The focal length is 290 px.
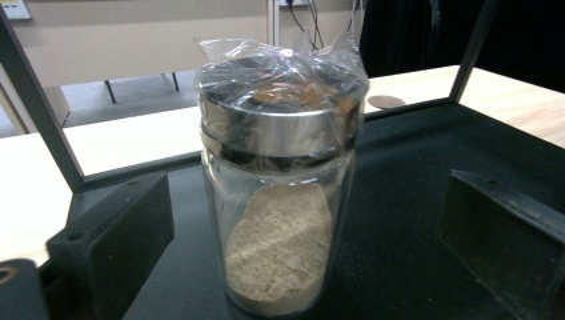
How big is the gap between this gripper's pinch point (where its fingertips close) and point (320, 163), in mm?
27

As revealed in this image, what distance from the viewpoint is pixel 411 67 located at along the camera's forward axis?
4.286 ft

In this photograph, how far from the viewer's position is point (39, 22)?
1.111 meters

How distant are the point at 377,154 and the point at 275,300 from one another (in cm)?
16.6

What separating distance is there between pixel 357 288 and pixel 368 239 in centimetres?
3.5

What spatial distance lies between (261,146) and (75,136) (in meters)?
0.300

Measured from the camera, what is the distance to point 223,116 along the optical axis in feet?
0.264

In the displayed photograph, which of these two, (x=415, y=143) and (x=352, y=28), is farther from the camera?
(x=352, y=28)

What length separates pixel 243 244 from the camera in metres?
0.108

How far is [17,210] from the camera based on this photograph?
20.9 centimetres

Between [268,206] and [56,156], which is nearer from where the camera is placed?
[268,206]

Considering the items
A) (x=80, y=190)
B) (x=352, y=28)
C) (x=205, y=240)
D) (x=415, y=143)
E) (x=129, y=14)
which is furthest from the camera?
(x=352, y=28)

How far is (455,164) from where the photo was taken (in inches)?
9.45

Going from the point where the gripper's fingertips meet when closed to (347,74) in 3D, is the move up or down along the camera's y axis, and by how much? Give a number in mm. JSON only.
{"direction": "up", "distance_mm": 34}

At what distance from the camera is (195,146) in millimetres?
284

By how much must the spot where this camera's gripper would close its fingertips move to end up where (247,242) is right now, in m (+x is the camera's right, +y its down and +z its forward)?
(-0.023, 0.022, -0.007)

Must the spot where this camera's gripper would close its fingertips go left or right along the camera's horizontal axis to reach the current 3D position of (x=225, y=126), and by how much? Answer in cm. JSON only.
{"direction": "left", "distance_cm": 2.5}

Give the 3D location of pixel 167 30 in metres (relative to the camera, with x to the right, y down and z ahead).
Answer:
(-0.527, -0.596, 1.314)

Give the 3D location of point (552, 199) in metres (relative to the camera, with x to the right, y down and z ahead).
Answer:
(0.194, 0.028, 0.207)

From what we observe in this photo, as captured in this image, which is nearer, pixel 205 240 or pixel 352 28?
pixel 205 240

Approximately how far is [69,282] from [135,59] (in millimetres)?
1503

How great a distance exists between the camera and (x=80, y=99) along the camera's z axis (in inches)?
74.94

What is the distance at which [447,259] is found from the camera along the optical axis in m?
0.165

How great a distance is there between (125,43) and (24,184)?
127.1cm

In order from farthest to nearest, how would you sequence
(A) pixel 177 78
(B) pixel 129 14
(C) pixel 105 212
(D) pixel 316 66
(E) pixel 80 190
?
(A) pixel 177 78 > (B) pixel 129 14 > (E) pixel 80 190 > (D) pixel 316 66 > (C) pixel 105 212

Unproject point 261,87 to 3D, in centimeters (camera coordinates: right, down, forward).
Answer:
(-0.6, -2.0, 7.8)
